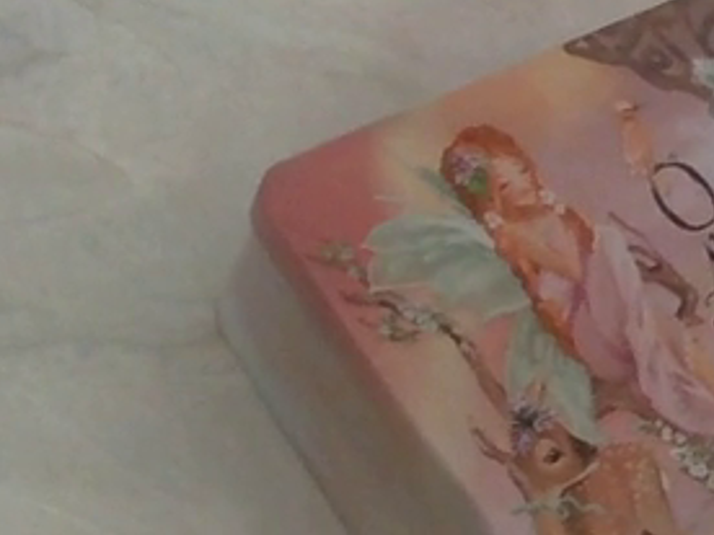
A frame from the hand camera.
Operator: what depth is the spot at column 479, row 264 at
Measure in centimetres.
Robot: Close to 29.9 cm.
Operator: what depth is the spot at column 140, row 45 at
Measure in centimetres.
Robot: Close to 40.6 cm.
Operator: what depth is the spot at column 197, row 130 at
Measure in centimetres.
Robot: Close to 39.6 cm.
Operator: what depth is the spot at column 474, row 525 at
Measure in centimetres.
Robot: Close to 26.7 cm.
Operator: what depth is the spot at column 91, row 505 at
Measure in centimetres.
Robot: Close to 32.5 cm.
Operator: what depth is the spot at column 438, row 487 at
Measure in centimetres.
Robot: Close to 27.3 cm.
